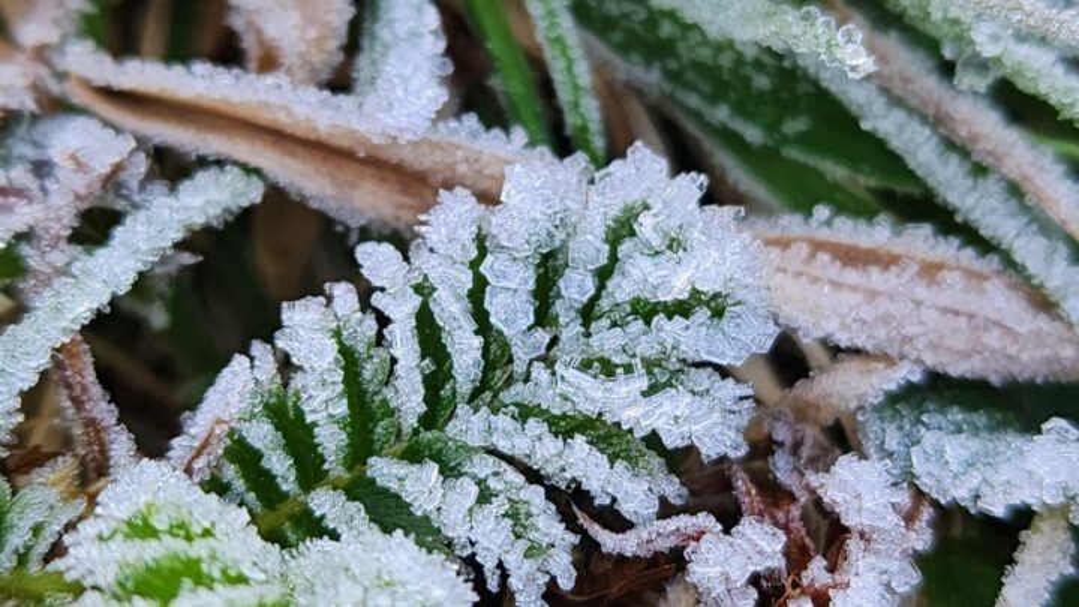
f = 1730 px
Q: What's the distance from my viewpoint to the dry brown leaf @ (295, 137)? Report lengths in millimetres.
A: 116 millimetres
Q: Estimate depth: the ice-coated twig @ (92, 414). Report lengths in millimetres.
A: 107 millimetres
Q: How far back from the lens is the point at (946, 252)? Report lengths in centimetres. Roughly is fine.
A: 11 centimetres
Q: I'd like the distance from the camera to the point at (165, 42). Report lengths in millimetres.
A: 122 millimetres
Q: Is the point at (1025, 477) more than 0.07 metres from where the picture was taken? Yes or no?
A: Yes
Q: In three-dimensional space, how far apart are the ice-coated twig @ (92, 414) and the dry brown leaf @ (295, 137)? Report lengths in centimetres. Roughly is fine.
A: 2 centimetres
